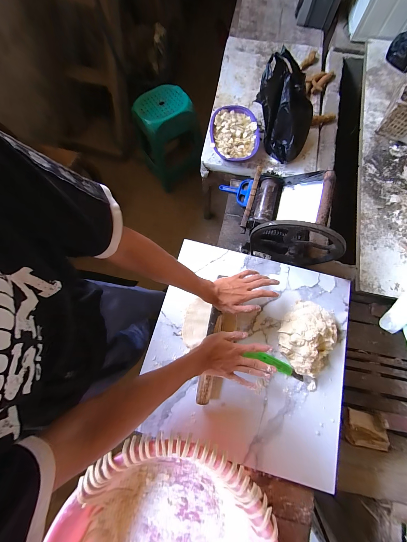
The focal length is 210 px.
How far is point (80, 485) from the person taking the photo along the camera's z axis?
16.00 inches

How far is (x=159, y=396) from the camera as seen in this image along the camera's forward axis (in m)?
0.374

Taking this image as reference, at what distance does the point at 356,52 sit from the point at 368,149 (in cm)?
69.5

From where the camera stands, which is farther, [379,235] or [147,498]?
[379,235]

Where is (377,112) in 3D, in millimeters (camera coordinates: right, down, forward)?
(875, -800, 986)

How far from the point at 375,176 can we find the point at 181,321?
1.064m

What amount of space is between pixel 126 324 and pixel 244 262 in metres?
0.476

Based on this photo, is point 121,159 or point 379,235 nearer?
point 379,235

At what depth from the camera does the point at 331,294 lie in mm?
579

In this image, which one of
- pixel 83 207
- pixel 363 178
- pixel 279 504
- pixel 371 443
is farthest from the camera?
pixel 363 178

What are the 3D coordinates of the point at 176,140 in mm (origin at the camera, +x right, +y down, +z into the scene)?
(-210, -1020, 1588)

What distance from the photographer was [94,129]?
1.557 meters

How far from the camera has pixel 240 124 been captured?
0.949 metres

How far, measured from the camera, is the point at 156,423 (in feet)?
1.688

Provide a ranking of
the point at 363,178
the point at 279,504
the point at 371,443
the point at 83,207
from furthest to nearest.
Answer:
1. the point at 363,178
2. the point at 371,443
3. the point at 279,504
4. the point at 83,207

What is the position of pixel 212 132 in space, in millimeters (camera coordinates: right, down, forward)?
(41, -656, 958)

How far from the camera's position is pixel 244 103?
106.7 centimetres

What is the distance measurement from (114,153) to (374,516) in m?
2.202

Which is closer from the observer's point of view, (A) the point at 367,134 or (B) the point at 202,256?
(B) the point at 202,256

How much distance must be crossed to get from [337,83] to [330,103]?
0.150 m

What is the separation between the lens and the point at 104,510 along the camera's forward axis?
47.1cm

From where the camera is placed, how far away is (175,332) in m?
0.568

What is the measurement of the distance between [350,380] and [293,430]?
0.558 meters
